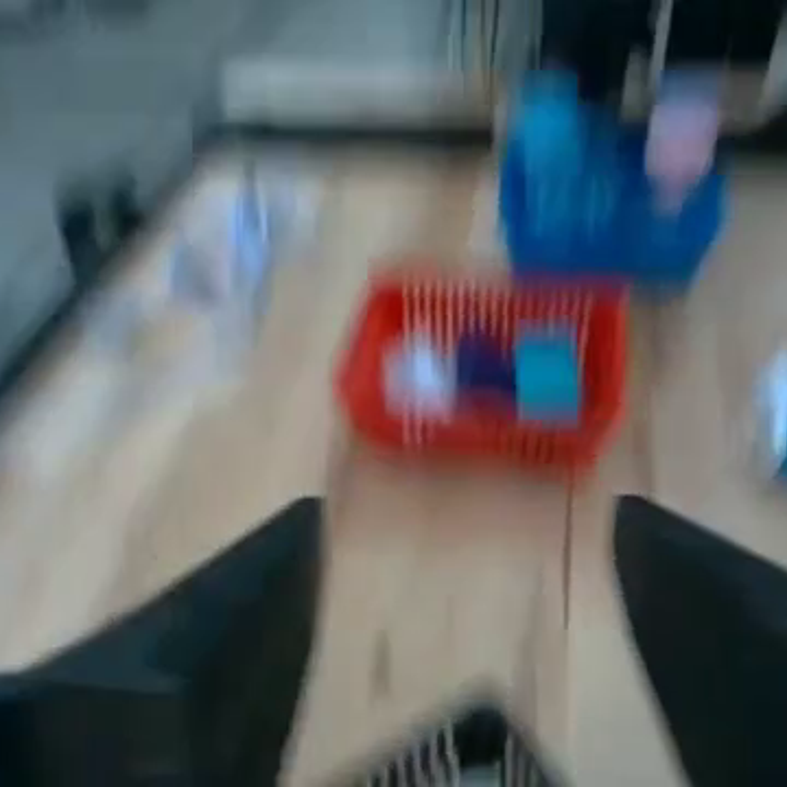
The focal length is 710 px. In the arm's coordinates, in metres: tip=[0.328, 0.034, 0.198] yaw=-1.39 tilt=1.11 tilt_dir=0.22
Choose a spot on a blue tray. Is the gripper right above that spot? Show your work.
Blue tray: at (648, 248)
Going straight down, the gripper lands: below the picture
Gap right in the picture ≈ 0.134 m
Gap up in the picture ≈ 0.330 m
Picture right, in the arm's axes = (cos(yaw), sin(yaw)) = (cos(-1.39), sin(-1.39)) = (0.180, -0.984)
Picture up, in the arm's axes = (-sin(yaw), cos(yaw)) = (0.984, 0.180)
Move = gap right × picture right + gap up × picture up = 0.134 × (0.180, -0.984) + 0.330 × (0.984, 0.180) = (0.349, -0.072) m
New position = tip + move = (0.328, 0.034) + (0.349, -0.072) = (0.677, -0.038) m
Distance to move = √(0.349² + (-0.072)²) = 0.356 m
Lined up (within 0.02 m)? 0.356 ≥ 0.02, so no
